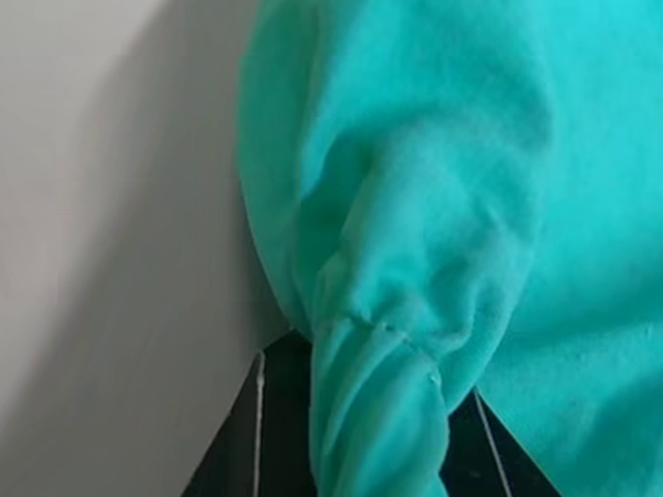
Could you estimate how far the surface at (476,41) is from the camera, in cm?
approximately 9.4 cm
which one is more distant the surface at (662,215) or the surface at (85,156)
the surface at (662,215)
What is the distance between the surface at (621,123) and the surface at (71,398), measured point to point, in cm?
approximately 11.4 cm
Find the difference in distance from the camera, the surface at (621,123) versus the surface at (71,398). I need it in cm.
approximately 5.8 cm
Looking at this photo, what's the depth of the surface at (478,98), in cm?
approximately 9.0 cm
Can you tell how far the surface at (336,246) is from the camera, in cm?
approximately 8.0 cm
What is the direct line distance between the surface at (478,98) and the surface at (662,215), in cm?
approximately 6.7 cm
